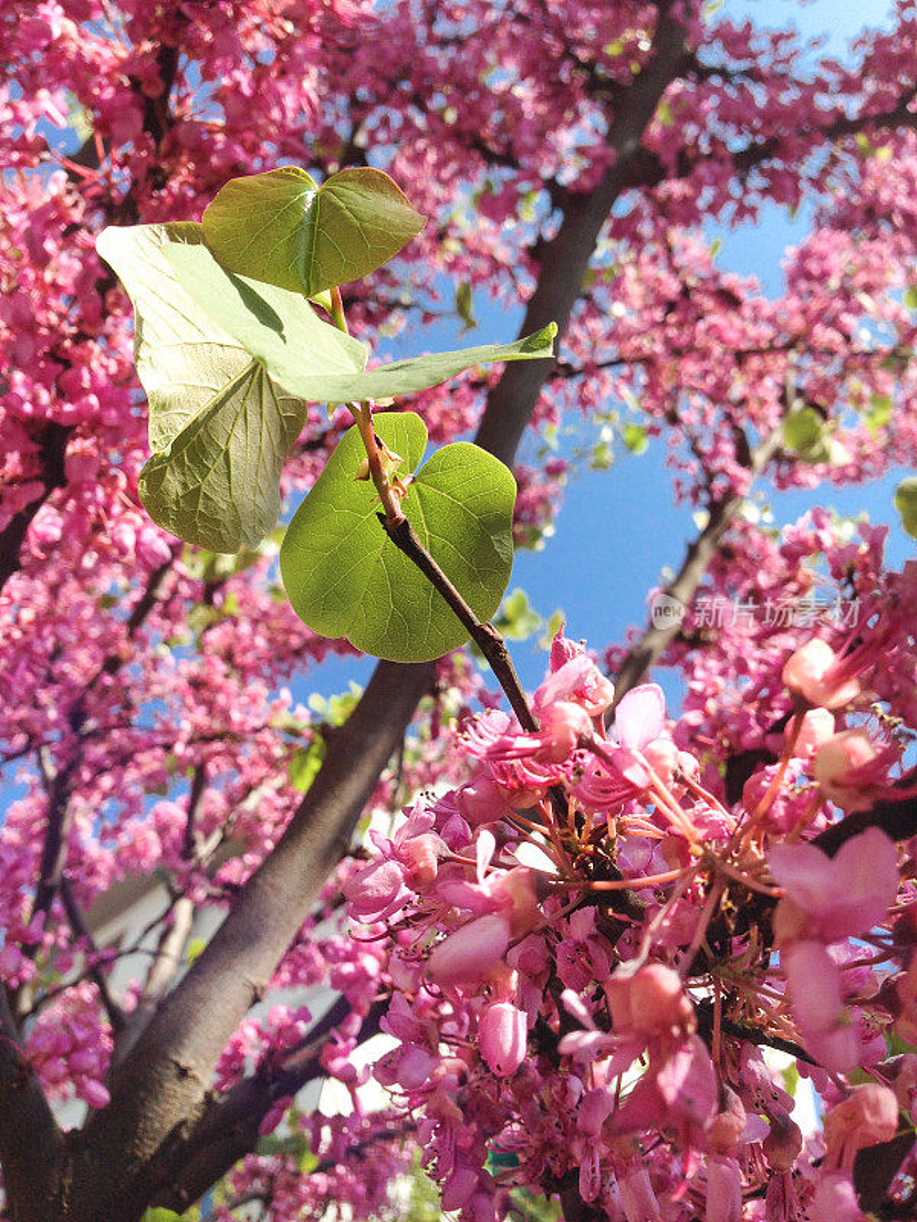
[request] Of the pale green leaf at (323,344) and the pink flower at (833,886), which one is farther from the camera?
[reply] the pale green leaf
[request] What's the additional depth of the green heart-shaped leaf at (375,568) compared with the small branch fork at (427,561)?
[reply] 3.2 centimetres
[request] how far away is the green leaf cluster at (263,396) from the pale green leaf at (323,344)
[reply] 2.1 centimetres
[request] Does the green leaf cluster at (263,396) sit beyond the 8.1 centimetres mark from the camera? Answer yes or no.
[reply] yes
